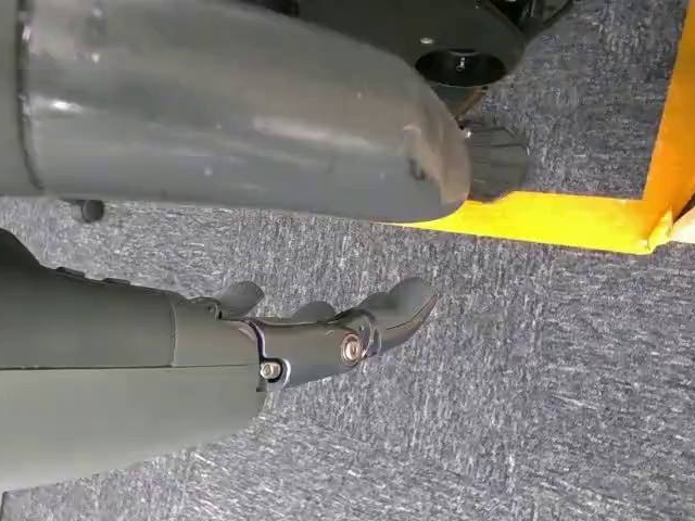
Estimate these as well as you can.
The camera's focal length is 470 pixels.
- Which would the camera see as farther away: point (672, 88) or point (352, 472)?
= point (352, 472)
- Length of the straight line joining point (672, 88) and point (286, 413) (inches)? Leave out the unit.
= 25.2
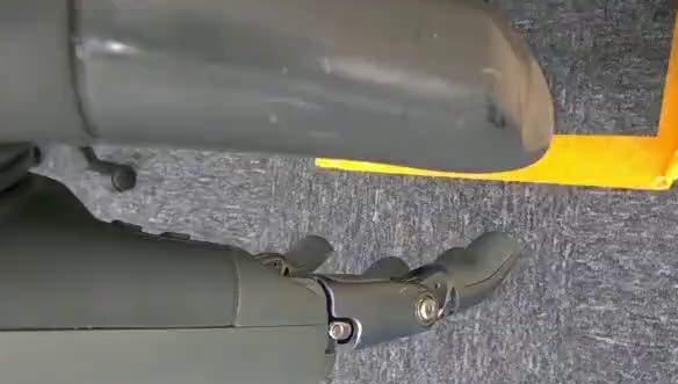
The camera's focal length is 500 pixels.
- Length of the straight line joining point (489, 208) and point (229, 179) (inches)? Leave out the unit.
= 18.3
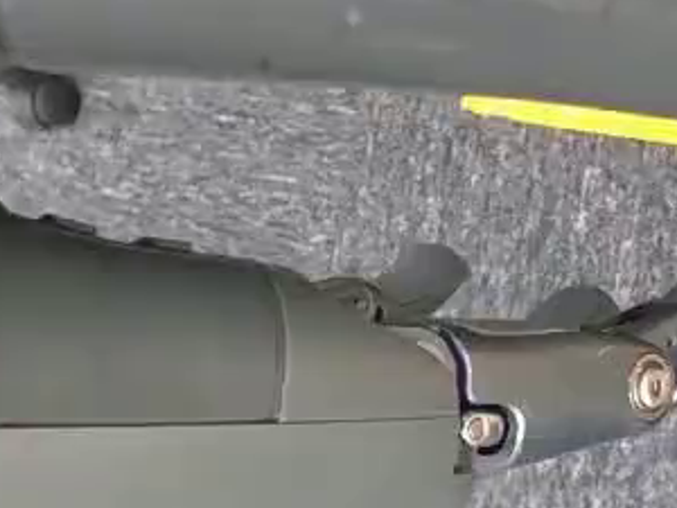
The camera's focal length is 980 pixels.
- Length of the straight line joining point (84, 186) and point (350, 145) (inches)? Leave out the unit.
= 12.4
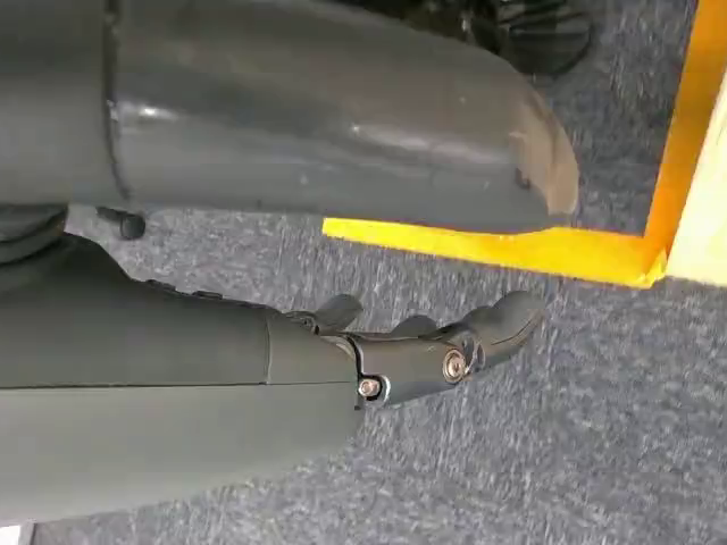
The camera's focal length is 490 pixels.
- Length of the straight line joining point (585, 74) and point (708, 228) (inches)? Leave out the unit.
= 17.5
